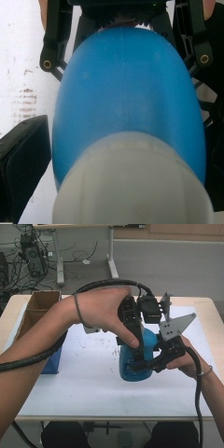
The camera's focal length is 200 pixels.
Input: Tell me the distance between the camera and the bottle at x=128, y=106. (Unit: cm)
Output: 5.7
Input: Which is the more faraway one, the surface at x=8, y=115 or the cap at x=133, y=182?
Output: surface at x=8, y=115
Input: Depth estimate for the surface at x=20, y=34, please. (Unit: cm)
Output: 34.9
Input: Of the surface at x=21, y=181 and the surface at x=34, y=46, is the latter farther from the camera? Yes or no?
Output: Yes
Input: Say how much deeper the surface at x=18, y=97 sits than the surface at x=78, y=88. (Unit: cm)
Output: 29.7
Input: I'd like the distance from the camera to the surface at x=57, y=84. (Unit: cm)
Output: 35.5
